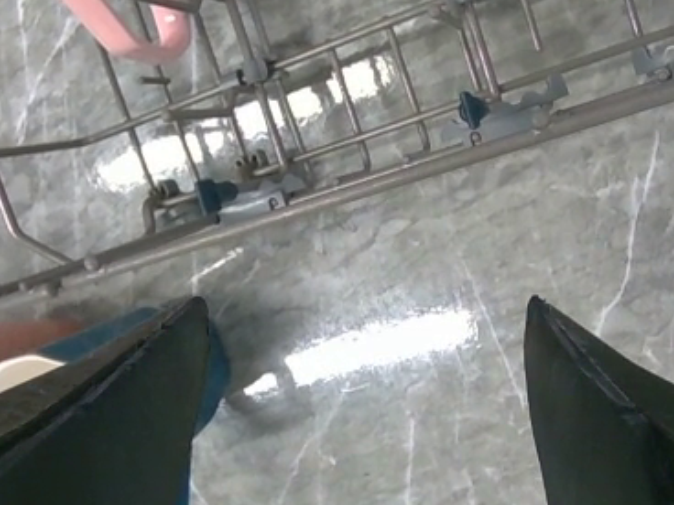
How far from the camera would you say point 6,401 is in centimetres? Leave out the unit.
9.7
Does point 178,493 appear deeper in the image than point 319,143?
No.
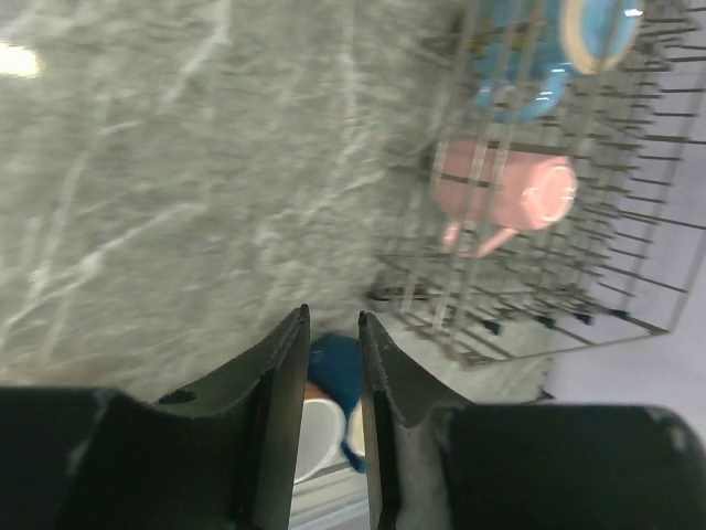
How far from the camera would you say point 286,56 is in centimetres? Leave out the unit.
35.1
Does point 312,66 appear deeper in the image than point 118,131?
Yes.
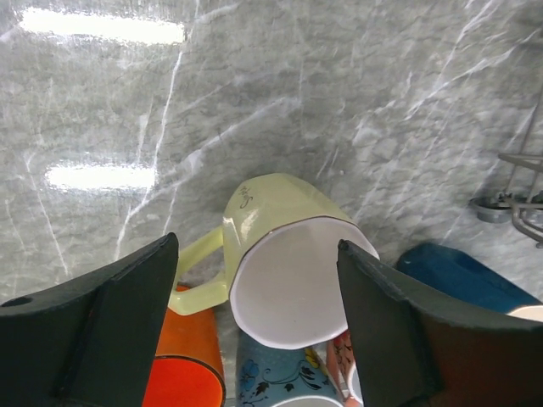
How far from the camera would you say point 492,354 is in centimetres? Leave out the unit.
4.9
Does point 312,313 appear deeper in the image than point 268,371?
No.
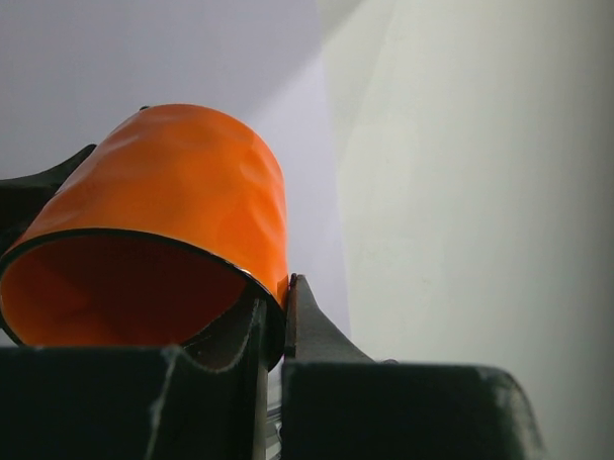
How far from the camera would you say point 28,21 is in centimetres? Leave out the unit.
66.2
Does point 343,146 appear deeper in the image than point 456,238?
No.
